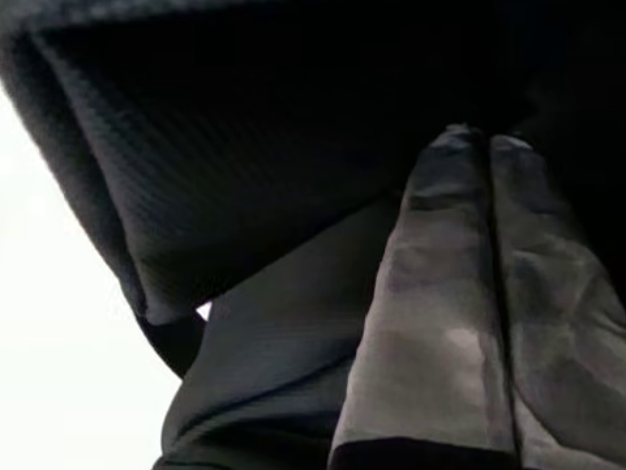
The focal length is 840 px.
[INFO] the point at (26, 371) distance from lens (cm): 29.6
[INFO] Euclidean distance the point at (82, 415) to the point at (115, 414) (cm): 1.1
[INFO] spatial distance the point at (3, 188) to the point at (64, 263) (cm): 5.1
